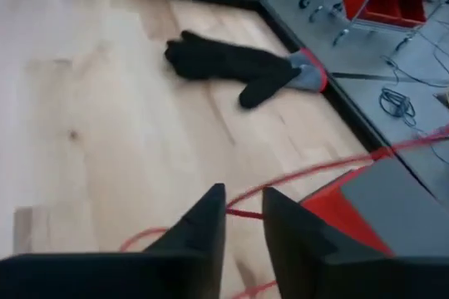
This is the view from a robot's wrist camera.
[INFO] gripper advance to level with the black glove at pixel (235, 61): 26 cm.
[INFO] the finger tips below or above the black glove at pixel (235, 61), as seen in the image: Below.
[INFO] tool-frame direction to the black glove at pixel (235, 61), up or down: Up.
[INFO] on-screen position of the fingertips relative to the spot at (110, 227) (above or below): Above.
